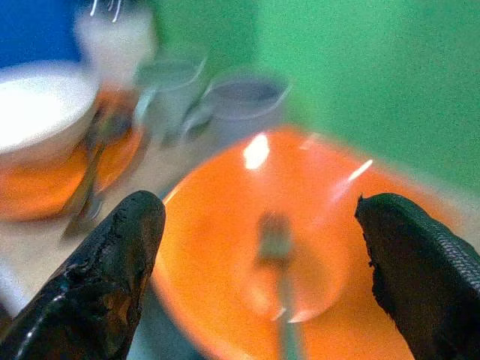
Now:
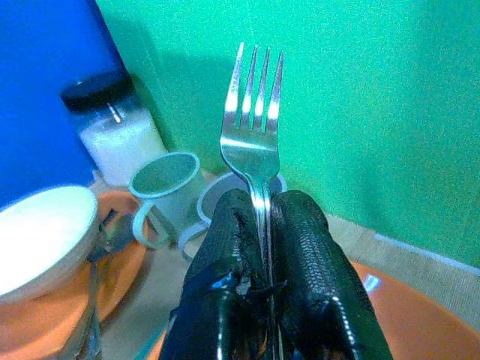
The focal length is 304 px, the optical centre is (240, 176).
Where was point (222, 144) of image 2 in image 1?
moved
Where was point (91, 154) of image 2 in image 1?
[85, 45]
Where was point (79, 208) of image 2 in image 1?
[75, 92]
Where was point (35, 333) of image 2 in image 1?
[34, 196]
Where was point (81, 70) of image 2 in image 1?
out of view
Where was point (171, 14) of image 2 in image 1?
out of view
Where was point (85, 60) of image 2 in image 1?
out of view
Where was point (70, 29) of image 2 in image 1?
out of view
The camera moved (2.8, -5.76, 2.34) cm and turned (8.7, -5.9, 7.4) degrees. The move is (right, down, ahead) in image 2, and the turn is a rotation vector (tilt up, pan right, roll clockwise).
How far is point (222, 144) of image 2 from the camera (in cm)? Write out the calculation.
Same point in image 1: it moved, so can't triangulate
Depth by eye ≈ 12.1 cm
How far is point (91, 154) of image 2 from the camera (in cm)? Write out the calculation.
Same point in image 1: (85, 45)
Lens distortion: small
Corrected for the turn = (85, 45) rotated by (-8.7, 5.9, -7.4) degrees = (117, 118)
Disparity in y = 118 - 154 = -36 px
Pixels from centre = 118 - 176 = -58 px
Depth = (focal length * move down - pixels from centre * move ahead) / disparity = (304 * (-5.76) - (-58) * 2.34) / (-36) = (-1751.04 - (-135.72)) / (-36) = -1615.32 / (-36) = 44.9 cm
